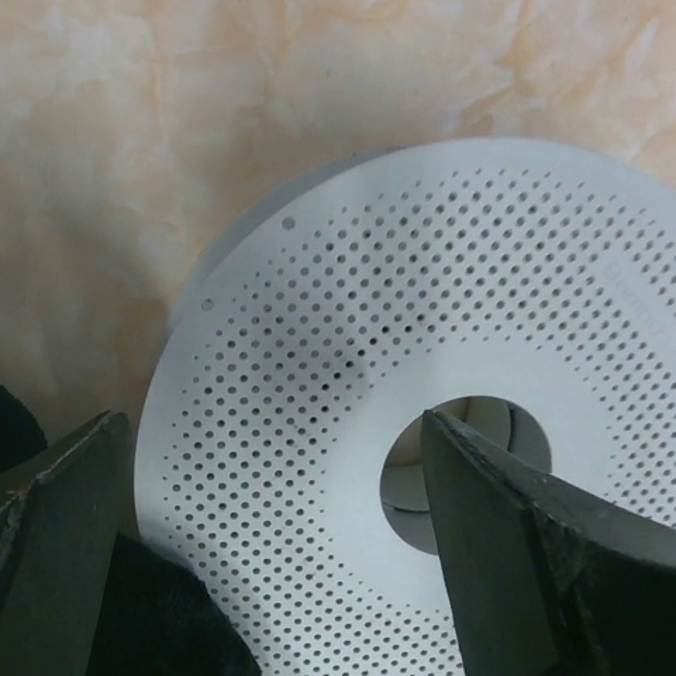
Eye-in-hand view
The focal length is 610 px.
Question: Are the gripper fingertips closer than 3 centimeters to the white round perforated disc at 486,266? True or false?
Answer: false

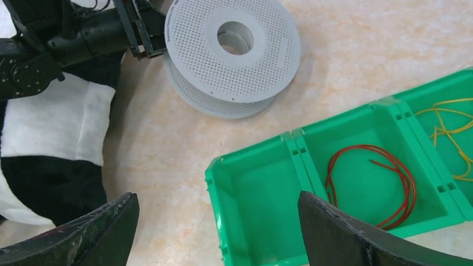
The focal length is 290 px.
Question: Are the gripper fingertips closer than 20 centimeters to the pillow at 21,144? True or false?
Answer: false

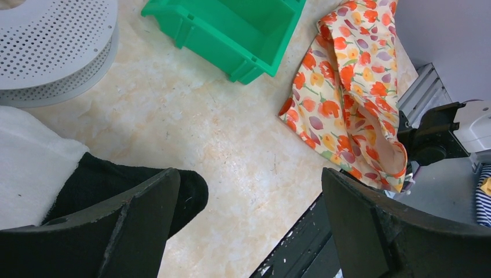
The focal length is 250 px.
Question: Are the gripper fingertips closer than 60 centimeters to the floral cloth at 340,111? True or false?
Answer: true

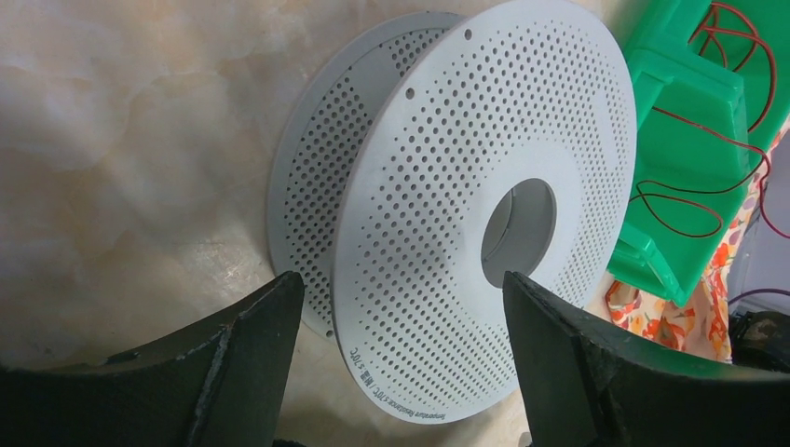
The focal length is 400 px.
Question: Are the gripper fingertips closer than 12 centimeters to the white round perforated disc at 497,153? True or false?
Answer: true

